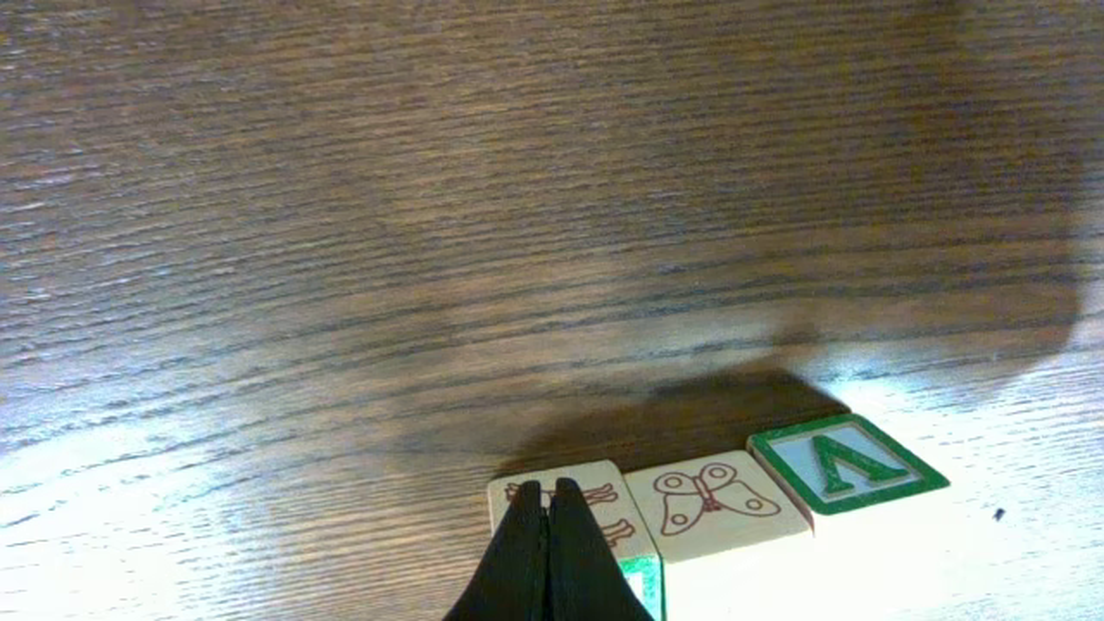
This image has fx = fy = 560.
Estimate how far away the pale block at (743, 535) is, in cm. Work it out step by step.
Physical size ~ 3.0 cm
Opposite edges: (661, 553), (806, 523)
Size in pixels = sqrt((806 - 661)**2 + (553 - 523)**2) = 148 px
Distance = focal length * physical size / size in pixels = 560 * 3.0 / 148 = 11.4 cm
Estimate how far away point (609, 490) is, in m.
0.119
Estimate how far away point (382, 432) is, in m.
0.119
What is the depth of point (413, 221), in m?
0.105
